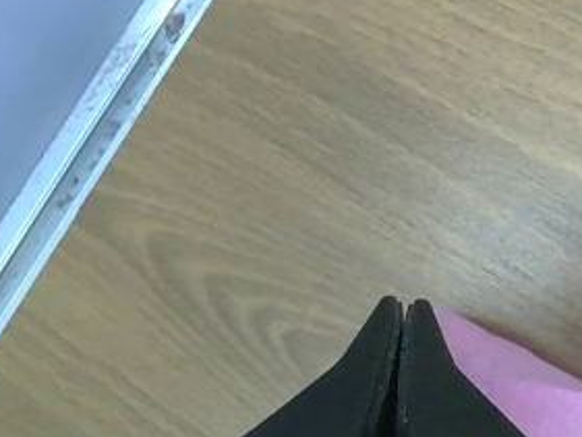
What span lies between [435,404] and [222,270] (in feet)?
0.49

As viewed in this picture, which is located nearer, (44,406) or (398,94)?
(398,94)

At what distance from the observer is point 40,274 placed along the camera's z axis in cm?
25.9

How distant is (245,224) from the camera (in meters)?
0.24

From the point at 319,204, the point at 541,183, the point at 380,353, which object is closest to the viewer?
the point at 380,353

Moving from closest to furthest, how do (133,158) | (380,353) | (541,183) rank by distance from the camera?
(380,353), (541,183), (133,158)

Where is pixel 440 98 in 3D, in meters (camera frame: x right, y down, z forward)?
(0.041, -0.033, 0.219)

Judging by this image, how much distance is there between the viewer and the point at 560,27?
20.9 centimetres

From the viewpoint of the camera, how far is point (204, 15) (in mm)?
248

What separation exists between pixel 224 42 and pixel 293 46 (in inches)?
0.84

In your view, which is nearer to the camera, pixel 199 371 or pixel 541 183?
pixel 541 183

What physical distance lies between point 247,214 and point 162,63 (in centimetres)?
6.3

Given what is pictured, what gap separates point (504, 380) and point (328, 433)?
126mm

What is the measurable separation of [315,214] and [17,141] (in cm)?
11.9

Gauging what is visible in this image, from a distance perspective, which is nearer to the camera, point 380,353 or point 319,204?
point 380,353

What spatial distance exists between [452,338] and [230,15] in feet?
0.38

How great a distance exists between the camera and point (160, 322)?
0.796 ft

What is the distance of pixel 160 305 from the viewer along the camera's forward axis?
243 millimetres

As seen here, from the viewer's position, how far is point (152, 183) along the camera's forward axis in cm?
24.8

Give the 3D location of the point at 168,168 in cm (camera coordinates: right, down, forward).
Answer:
(-3.5, -1.5, 24.7)

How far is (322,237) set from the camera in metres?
0.23

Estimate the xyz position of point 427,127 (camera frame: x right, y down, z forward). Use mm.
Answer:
(37, -25, 220)

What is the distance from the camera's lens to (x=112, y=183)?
0.25 metres
